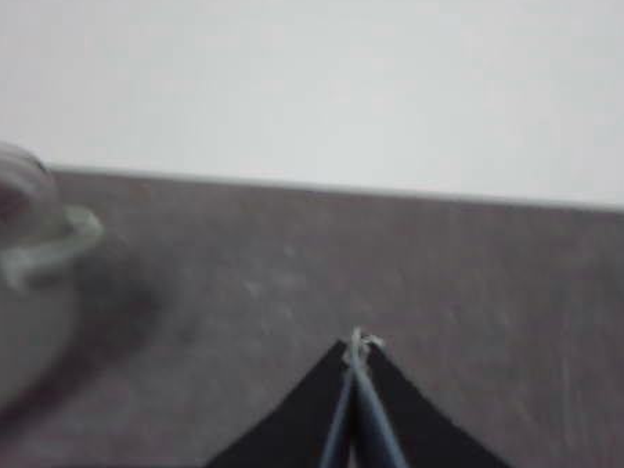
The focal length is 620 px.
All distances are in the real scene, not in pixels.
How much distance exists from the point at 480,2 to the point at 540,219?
25.6cm

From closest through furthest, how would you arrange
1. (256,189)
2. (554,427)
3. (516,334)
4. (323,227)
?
(554,427), (516,334), (323,227), (256,189)

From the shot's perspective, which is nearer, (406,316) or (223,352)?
(223,352)

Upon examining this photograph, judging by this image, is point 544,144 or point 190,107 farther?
point 190,107

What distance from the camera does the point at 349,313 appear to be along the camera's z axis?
0.534 metres

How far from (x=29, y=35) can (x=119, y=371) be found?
51.8 cm

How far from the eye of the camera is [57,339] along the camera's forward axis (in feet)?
1.396

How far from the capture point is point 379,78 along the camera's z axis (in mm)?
745

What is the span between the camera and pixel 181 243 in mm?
653

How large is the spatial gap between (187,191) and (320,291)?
28.3 centimetres

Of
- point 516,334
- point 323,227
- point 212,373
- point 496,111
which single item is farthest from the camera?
point 496,111

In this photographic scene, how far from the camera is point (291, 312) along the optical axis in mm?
536

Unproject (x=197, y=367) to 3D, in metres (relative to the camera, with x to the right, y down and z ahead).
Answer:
(-0.084, 0.099, 0.469)

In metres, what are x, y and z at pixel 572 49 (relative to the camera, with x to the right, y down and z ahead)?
(0.294, -0.209, 0.688)

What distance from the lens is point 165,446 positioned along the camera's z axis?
397 mm

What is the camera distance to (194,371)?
1.523 ft

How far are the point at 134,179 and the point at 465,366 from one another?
0.517 m

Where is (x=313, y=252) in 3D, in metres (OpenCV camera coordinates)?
(0.001, 0.019, 0.636)

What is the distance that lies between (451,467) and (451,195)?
0.725 meters

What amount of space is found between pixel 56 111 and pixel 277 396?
56.2 centimetres

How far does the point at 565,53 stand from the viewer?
0.692 meters

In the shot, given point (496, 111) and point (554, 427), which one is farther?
point (496, 111)

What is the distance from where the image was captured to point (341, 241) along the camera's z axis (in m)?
0.660
